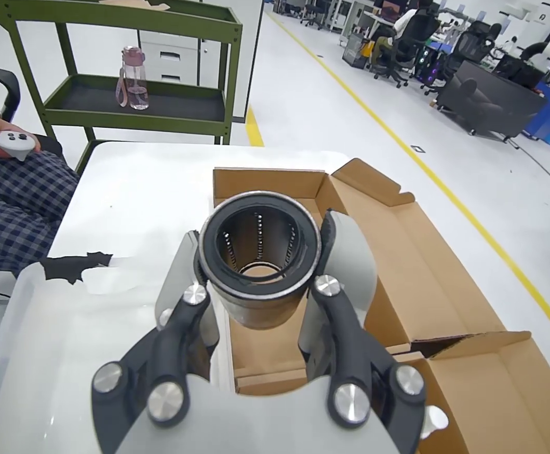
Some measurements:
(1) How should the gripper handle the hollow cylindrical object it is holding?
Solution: Keep it gripped evenly from both sides and hold it upright so it doesn't slip or tip.
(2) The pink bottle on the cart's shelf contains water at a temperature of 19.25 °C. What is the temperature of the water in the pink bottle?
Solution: The water in the pink bottle is at 19.25 °C.
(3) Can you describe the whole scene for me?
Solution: A two-fingered gripper holds a hollow cylindrical object above a white table with an open cardboard box on it. A green shelf cart stands behind the table, and part of a seated person is visible at the left. In the background, a yellow line runs along a pale floor towards office chairs and desks.
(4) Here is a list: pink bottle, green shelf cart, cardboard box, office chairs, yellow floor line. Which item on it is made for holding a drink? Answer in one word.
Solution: Bottle
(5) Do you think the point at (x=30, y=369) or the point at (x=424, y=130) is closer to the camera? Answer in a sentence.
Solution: That's the point at (x=30, y=369).
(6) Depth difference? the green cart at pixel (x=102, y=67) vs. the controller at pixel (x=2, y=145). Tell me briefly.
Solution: About 1642 mm.
